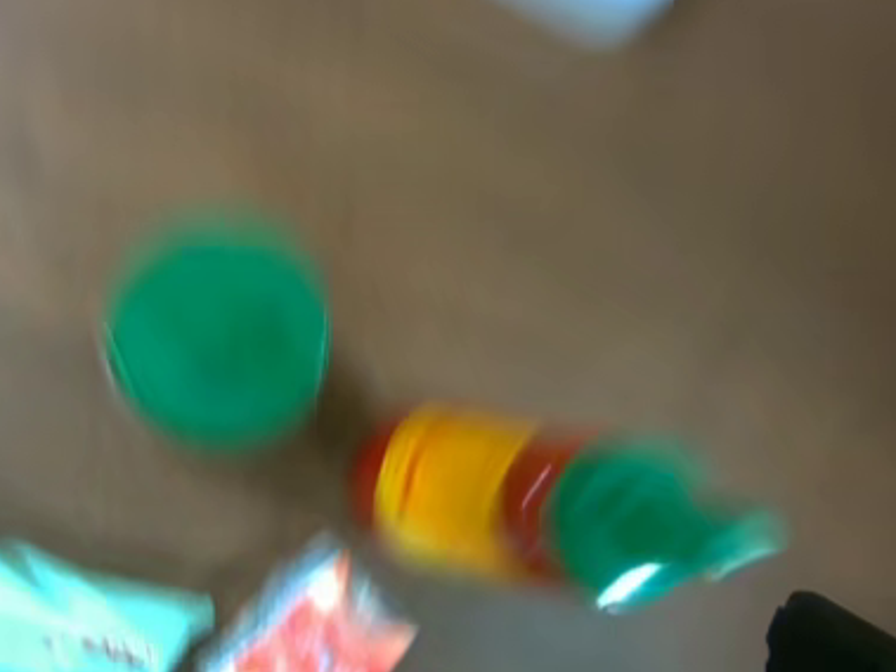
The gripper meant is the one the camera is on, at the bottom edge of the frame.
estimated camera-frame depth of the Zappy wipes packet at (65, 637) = 26 centimeters
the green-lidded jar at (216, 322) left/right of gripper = Left
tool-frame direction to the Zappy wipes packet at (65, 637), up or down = Down
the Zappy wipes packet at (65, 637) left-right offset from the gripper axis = 11 centimeters to the left
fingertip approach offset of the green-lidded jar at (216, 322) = 14 centimeters
